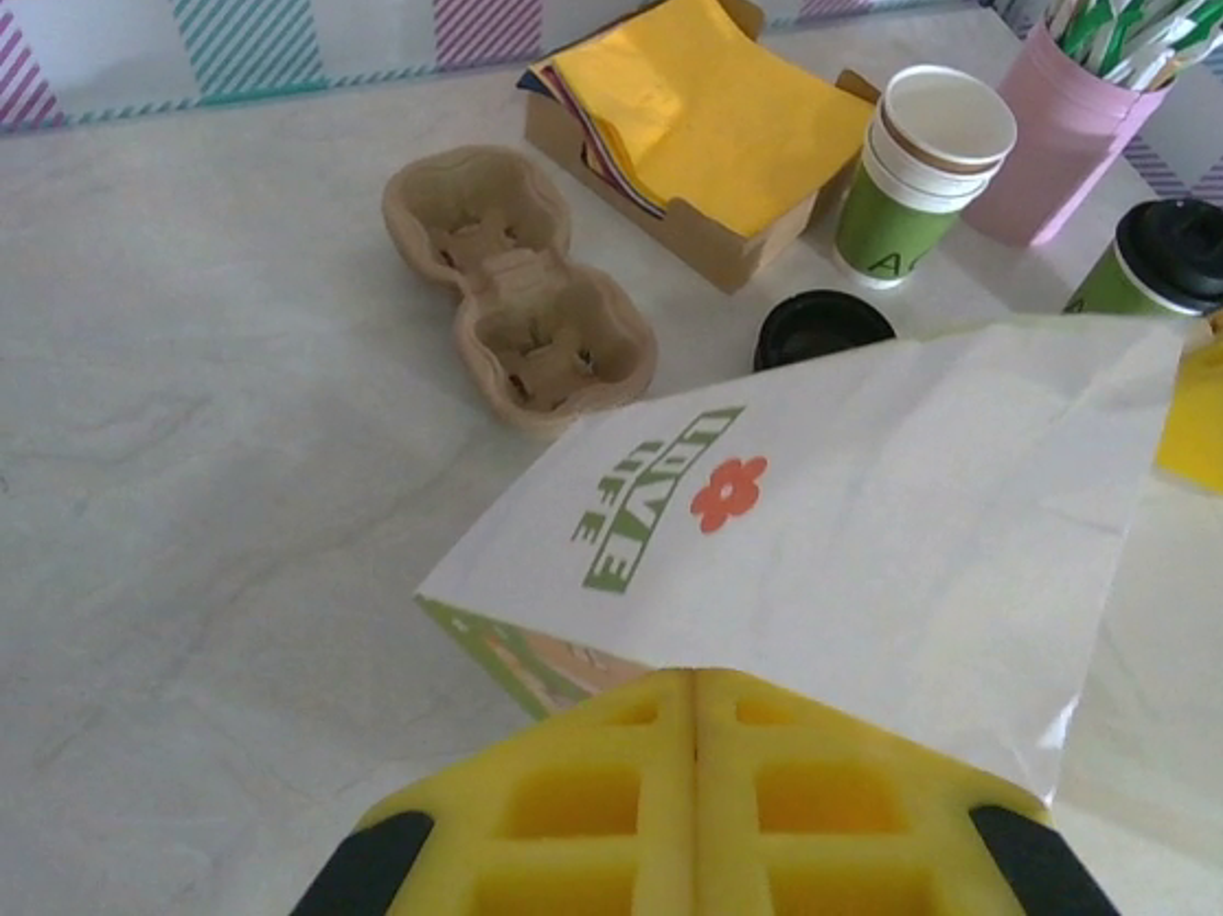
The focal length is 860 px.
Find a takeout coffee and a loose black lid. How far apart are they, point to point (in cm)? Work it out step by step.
Takeout coffee: at (1173, 259), depth ≈ 54.8 cm
Loose black lid: at (823, 329), depth ≈ 56.6 cm
Gap across the image ≈ 22.7 cm
Depth gap = 56.6 - 54.8 = 1.8 cm
Distance = √(gap across the image² + depth gap²) = √(22.7² + 1.8²) = 22.8 cm
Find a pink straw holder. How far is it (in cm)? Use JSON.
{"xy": [1066, 128], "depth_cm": 60.5}
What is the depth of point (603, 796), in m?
0.07
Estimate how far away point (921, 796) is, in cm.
6.5
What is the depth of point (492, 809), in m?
0.06
